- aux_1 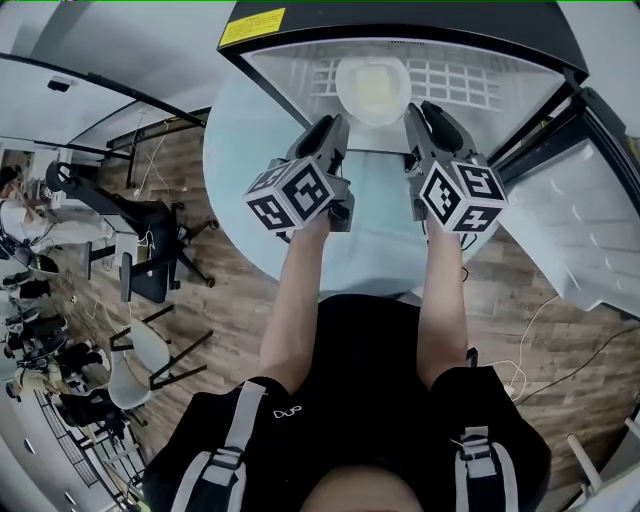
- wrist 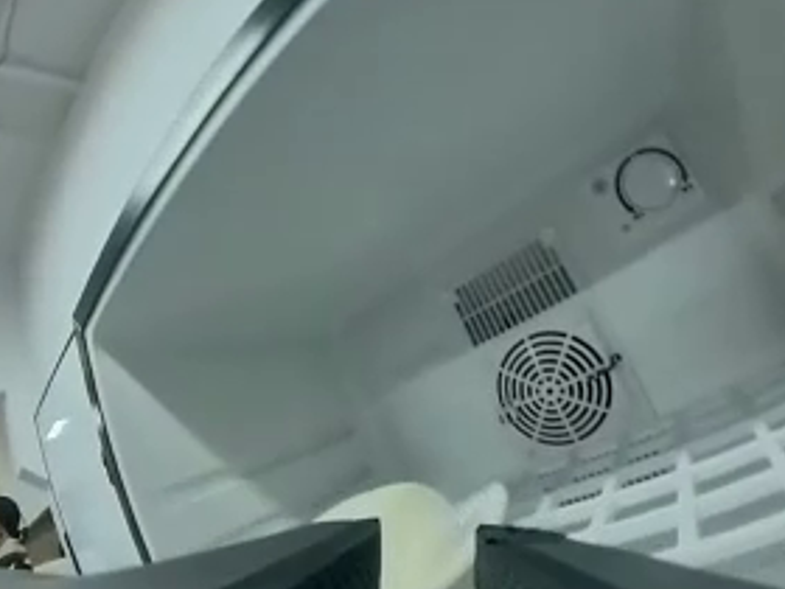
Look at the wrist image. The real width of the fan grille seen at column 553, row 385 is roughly 8.0 centimeters.
